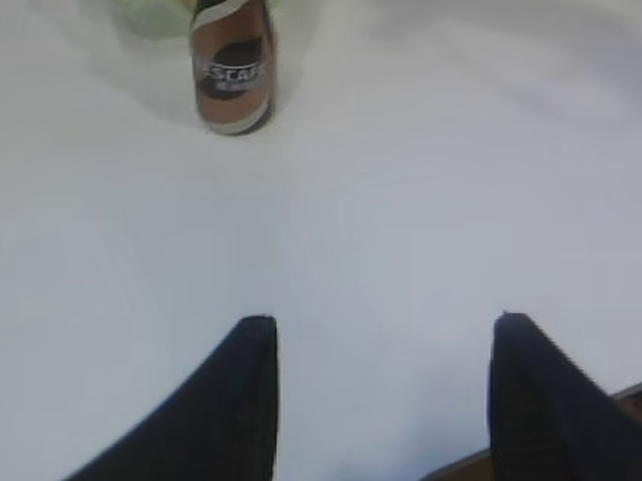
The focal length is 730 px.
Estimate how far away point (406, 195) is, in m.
0.51
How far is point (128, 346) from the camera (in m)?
0.42
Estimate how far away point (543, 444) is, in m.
0.09
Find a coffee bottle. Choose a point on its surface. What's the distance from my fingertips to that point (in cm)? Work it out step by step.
Where the fingertips would meet: at (385, 368), depth: about 12.0 cm
Coffee bottle: at (232, 31), depth: about 46.3 cm
Forward = object depth - fingertip depth = 46.3 - 12.0 = 34.3 cm
Right of the fingertips: about -9.0 cm
Down from the fingertips: about -12.3 cm
Distance = sqrt(forward^2 + right^2 + down^2) = sqrt(34.3^2 + (-9.0)^2 + (-12.3)^2) = 37.5 cm
